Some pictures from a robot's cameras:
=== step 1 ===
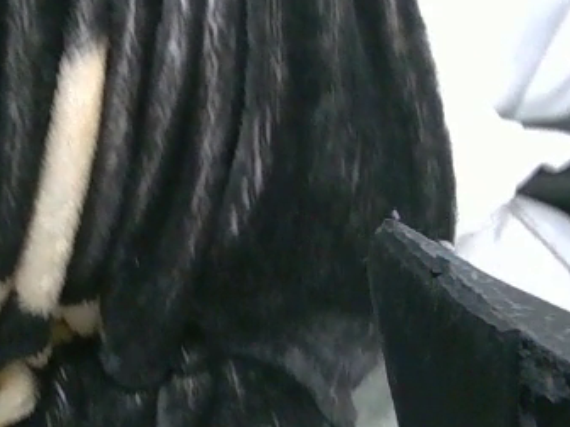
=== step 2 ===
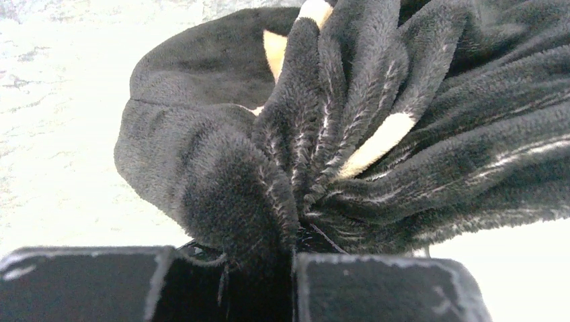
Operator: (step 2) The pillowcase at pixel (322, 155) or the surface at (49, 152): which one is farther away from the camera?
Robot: surface at (49, 152)
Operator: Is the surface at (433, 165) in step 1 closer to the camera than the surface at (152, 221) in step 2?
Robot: Yep
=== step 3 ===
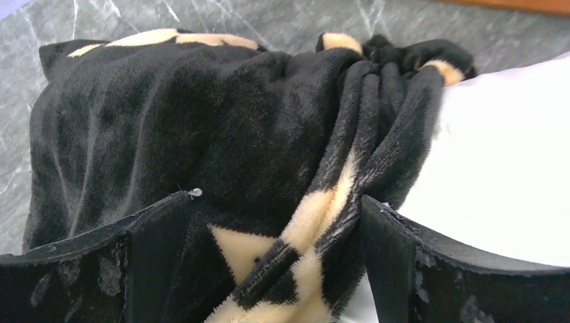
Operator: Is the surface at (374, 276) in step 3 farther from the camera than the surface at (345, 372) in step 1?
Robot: Nope
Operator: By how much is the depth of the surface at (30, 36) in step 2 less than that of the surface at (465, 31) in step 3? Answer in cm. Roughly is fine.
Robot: 13
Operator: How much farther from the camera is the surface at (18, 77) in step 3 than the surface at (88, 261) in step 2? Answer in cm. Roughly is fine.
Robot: 34
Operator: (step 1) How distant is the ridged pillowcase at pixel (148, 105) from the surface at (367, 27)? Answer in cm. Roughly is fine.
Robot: 6
